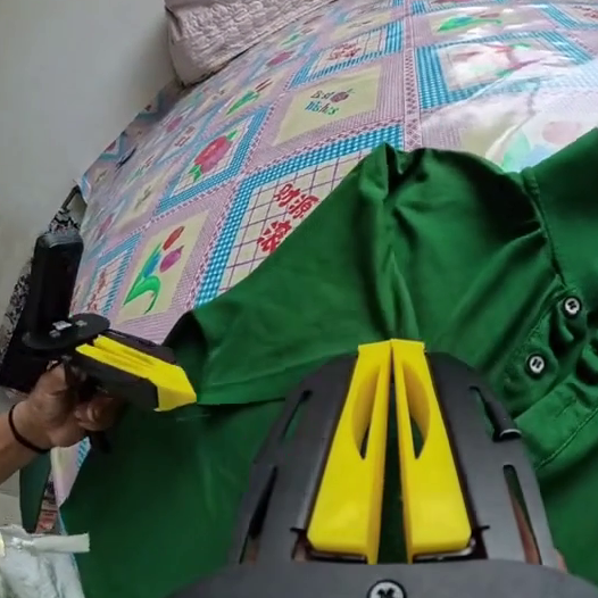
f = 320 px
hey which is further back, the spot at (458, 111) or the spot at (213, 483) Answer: the spot at (458, 111)
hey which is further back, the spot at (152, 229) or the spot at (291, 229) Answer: the spot at (152, 229)
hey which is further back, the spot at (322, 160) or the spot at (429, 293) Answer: the spot at (322, 160)
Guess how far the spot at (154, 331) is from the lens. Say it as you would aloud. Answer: forty-seven centimetres
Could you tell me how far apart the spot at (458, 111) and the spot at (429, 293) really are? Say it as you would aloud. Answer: twenty-nine centimetres
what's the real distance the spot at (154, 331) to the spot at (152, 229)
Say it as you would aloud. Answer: thirty-two centimetres
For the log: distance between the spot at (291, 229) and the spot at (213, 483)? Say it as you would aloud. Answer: twenty-nine centimetres
